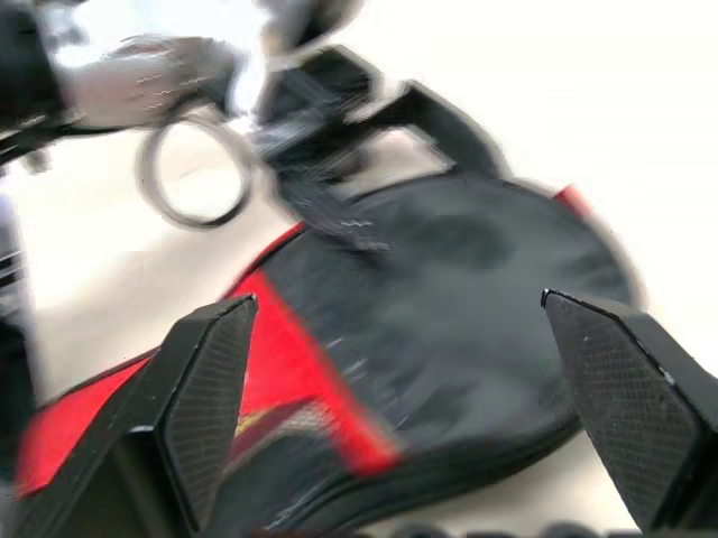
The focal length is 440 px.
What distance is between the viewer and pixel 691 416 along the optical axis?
6.0cm

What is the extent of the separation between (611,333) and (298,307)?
14.9 centimetres

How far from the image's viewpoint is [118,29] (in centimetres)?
21.4

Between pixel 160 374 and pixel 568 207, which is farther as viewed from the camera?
pixel 568 207

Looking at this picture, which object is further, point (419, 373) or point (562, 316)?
point (419, 373)

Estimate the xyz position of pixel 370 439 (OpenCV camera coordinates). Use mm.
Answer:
(6, 64, 163)

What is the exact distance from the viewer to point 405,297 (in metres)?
0.201

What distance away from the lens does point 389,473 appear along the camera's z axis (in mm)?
157

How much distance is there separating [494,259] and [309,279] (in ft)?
0.292

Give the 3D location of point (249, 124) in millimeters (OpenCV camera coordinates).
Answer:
(-51, -70, 213)

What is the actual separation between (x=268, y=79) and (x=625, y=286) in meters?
0.185

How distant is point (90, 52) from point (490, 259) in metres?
0.219

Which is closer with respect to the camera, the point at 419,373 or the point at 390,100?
the point at 419,373

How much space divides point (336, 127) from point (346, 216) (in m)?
0.046

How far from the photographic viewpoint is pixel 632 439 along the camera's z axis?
0.235 feet

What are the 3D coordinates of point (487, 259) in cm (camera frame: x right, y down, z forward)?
(6.2, -0.4, 20.5)

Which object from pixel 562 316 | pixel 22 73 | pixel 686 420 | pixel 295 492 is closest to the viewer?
pixel 686 420

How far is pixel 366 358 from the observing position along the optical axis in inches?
7.33

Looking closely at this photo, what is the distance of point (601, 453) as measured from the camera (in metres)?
0.081

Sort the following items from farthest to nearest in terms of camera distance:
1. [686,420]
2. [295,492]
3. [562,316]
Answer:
1. [295,492]
2. [562,316]
3. [686,420]

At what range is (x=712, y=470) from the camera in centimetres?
5.8

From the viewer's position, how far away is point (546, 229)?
0.210 m

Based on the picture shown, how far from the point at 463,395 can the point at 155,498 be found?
13.0 centimetres
